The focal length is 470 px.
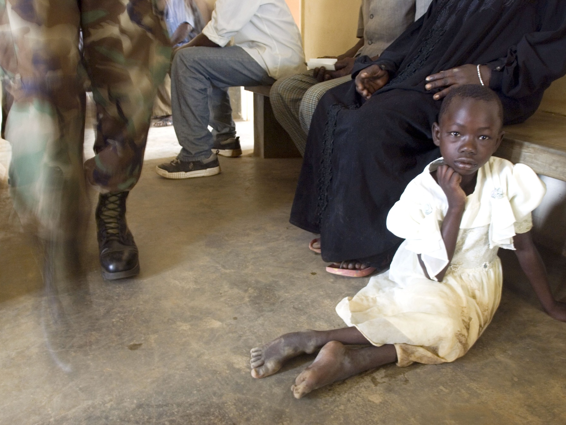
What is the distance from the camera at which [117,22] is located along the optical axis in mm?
1208

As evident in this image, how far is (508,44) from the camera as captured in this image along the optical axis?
159 centimetres

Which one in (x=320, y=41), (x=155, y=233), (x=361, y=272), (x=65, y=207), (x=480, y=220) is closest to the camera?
(x=65, y=207)

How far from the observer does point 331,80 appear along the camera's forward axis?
7.21 ft

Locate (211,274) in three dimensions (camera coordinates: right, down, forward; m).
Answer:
(-0.25, 0.22, 1.66)

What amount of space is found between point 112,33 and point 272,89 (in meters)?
1.31

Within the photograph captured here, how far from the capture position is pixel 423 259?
1.33 metres

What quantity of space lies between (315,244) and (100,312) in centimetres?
82

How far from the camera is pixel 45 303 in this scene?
1449 mm

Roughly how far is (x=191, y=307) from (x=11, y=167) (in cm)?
71

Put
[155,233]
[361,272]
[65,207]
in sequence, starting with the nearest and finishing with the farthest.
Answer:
[65,207] < [361,272] < [155,233]

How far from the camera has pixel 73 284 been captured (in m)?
1.10

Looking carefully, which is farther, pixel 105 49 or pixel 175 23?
pixel 175 23

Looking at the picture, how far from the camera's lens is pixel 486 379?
1151 mm

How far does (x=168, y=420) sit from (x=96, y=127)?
2.59 ft

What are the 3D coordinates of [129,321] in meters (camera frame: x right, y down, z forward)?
(-0.44, 0.31, 1.37)

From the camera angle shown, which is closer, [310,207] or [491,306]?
[491,306]

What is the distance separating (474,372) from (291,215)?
0.94 m

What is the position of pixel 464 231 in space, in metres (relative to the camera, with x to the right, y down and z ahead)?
(0.51, 0.05, 1.34)

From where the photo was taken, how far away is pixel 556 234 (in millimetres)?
1898

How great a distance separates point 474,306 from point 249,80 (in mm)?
2053

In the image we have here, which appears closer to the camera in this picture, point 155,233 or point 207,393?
point 207,393

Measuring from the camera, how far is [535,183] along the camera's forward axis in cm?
132
